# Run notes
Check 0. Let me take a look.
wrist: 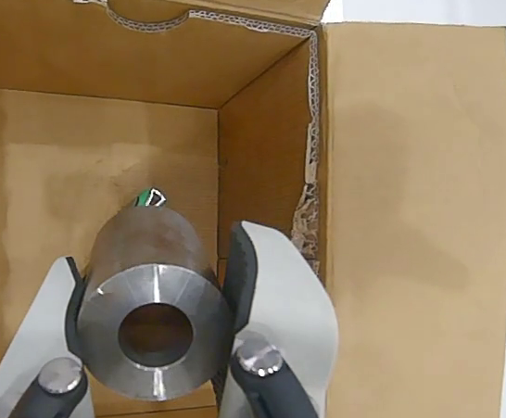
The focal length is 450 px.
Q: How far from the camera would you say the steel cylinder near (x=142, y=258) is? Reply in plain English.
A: It's about 9.9 cm away.
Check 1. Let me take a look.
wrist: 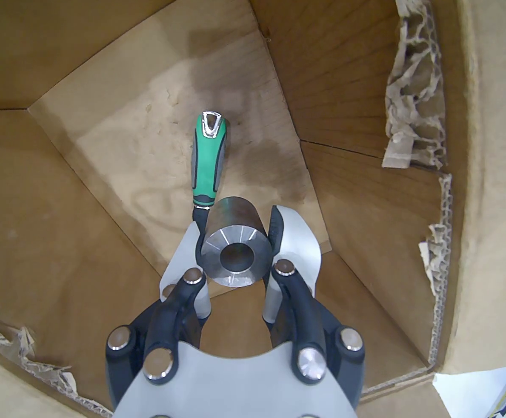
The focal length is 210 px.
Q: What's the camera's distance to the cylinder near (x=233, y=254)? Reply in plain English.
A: 10.3 cm.
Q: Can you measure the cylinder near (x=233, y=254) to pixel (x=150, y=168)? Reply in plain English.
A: Approximately 15.5 cm.
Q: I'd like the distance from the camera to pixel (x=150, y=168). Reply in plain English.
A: Depth: 20.6 cm.
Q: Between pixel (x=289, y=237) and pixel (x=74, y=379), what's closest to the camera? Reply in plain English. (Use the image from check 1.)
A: I'd say pixel (x=289, y=237).
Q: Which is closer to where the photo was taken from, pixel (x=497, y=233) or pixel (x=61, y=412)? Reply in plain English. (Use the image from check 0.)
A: Pixel (x=61, y=412), it seems.
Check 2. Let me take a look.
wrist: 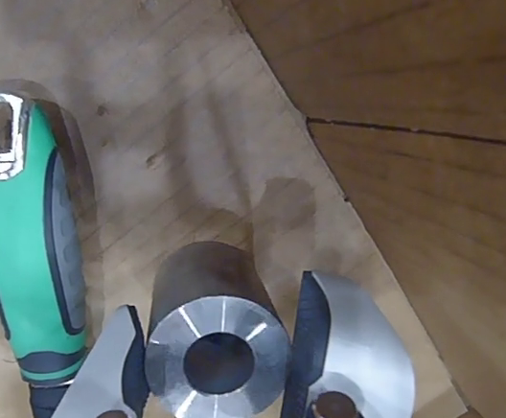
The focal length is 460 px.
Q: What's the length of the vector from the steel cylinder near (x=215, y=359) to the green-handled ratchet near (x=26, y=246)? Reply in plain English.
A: Around 6.1 cm.
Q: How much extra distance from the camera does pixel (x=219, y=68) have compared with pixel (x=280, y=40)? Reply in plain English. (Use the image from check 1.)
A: Approximately 3.0 cm.
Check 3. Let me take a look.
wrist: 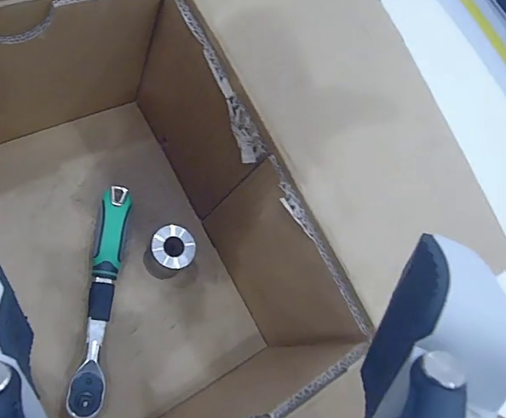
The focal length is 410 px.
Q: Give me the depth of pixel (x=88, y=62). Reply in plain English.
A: 33.1 cm.
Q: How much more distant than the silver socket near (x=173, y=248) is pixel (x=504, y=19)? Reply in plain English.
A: Roughly 168.8 cm farther from the camera.
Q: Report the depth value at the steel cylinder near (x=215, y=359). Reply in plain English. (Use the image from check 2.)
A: Approximately 10.4 cm.
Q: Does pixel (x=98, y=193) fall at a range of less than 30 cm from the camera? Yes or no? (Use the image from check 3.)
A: No
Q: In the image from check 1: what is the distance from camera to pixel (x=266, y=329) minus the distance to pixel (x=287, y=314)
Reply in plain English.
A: The gap is 13.7 cm.
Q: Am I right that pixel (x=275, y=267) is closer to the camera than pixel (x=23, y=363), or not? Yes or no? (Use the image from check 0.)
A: No
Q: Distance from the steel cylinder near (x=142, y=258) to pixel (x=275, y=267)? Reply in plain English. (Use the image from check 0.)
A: 3.0 cm or so.
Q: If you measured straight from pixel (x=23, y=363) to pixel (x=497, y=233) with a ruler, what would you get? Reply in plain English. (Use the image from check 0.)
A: roughly 30.8 cm
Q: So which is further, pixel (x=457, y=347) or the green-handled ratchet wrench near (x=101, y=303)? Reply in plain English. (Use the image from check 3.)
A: The green-handled ratchet wrench near (x=101, y=303) sits farther back.
